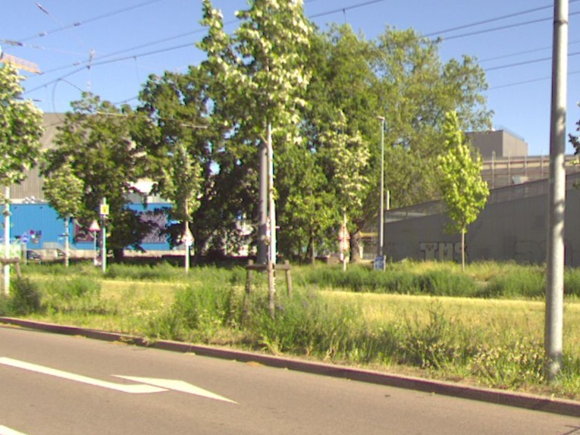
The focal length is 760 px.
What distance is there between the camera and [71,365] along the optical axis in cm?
991

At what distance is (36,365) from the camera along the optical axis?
993 cm

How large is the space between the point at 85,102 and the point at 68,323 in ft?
179

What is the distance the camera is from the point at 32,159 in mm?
19783

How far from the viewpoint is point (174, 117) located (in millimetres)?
61325

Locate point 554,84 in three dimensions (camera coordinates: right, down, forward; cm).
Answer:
(253, -125, 697)

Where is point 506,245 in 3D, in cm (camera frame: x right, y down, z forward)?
(1326, 167, 4508)

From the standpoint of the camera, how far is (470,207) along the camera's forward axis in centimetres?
3904

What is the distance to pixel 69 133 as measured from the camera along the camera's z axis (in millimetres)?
67845

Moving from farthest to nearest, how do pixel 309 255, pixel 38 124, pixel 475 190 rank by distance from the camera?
pixel 309 255
pixel 475 190
pixel 38 124

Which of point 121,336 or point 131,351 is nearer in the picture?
point 131,351

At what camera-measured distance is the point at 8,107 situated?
1958 centimetres

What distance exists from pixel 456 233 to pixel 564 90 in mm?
34212

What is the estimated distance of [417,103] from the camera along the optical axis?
213ft

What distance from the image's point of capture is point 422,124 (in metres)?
65.1

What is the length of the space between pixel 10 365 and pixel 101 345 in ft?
5.77

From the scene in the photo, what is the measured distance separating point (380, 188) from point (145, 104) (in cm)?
2029

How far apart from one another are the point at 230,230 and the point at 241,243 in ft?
42.2

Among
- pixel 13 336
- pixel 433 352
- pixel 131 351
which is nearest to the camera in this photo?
pixel 433 352

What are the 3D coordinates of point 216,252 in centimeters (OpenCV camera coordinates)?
(-603, 297, 6676)

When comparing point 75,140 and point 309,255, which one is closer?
point 309,255

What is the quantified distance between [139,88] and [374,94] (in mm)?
19237

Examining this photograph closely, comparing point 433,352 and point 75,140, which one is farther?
point 75,140
